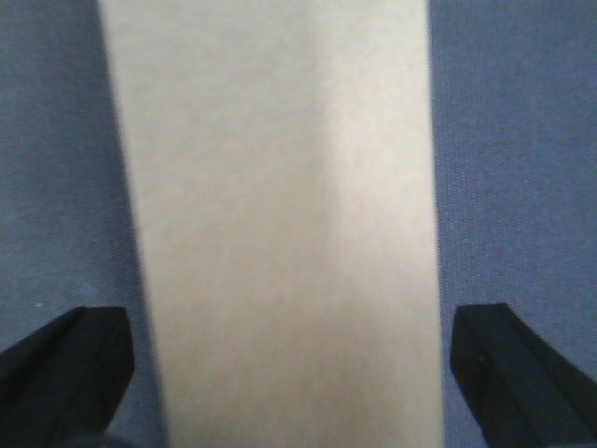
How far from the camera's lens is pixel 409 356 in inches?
4.04

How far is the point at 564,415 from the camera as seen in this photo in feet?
0.228

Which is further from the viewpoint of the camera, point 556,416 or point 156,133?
point 156,133

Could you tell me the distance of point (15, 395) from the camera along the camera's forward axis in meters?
0.074

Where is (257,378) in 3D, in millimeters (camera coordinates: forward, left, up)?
(98, 6, -37)

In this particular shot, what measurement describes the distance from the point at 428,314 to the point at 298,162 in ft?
0.147

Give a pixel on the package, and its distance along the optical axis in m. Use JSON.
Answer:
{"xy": [281, 225], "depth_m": 0.098}

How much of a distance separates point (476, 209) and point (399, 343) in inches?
5.10

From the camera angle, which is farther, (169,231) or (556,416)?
(169,231)

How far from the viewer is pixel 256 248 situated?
97 mm

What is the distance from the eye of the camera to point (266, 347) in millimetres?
98

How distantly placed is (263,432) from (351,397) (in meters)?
0.020

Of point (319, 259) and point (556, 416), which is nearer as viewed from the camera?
point (556, 416)

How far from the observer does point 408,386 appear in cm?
10.2

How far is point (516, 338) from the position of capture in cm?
9.0

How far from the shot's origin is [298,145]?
0.098 metres

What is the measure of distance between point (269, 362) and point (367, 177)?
0.045 m

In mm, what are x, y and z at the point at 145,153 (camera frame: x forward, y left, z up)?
(95, 29, 10)
